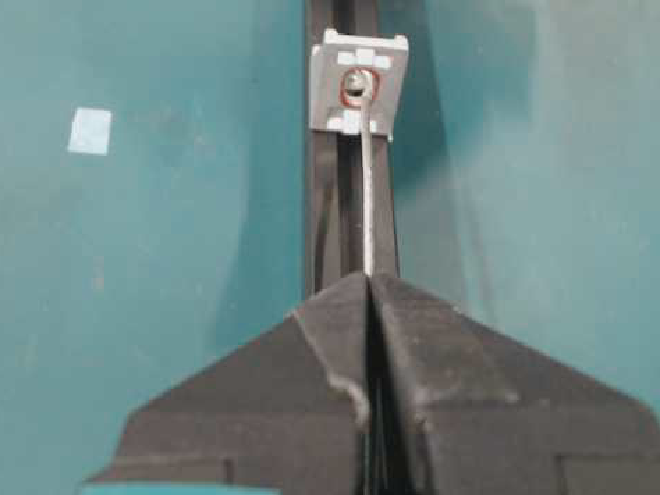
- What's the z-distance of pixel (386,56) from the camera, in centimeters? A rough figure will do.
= 20
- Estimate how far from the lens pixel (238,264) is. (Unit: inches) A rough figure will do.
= 9
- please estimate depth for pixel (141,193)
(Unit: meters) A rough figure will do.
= 0.25
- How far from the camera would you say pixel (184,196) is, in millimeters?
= 252
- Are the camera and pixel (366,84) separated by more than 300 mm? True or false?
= false
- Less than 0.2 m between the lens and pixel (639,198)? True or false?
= false
